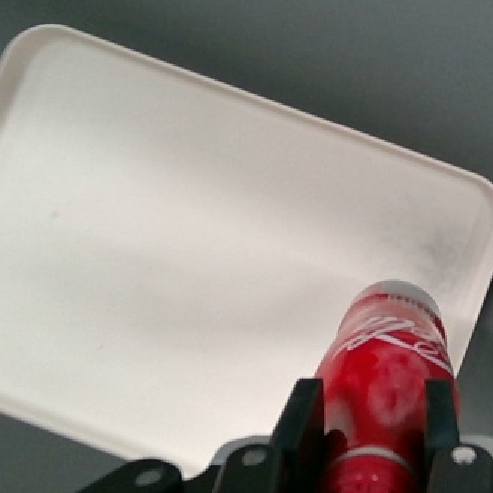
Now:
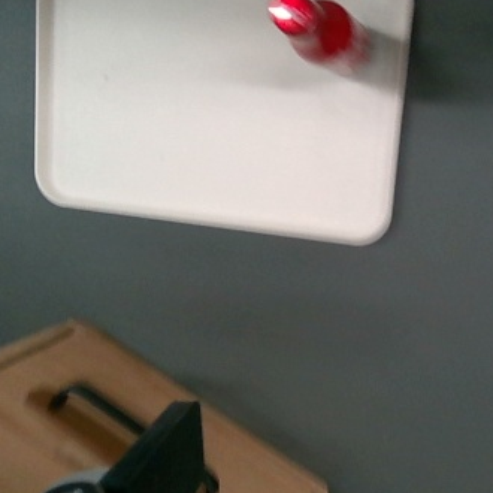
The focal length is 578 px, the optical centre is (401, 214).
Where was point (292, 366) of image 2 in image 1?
out of view
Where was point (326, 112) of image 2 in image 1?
hidden
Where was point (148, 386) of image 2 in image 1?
out of view
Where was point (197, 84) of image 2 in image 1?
[183, 259]
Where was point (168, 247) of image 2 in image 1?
[66, 475]
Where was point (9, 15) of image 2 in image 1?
out of view
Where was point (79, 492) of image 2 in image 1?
on the gripper
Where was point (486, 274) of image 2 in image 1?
out of view
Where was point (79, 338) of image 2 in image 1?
out of view
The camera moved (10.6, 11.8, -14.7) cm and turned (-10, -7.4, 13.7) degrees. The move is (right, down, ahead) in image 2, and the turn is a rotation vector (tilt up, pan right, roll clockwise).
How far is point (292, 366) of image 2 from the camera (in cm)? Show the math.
In image 1: out of view, so can't triangulate
Estimated depth ≈ 60.4 cm
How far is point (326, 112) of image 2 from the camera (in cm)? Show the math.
In image 1: hidden, so can't triangulate
Estimated depth ≈ 56.4 cm
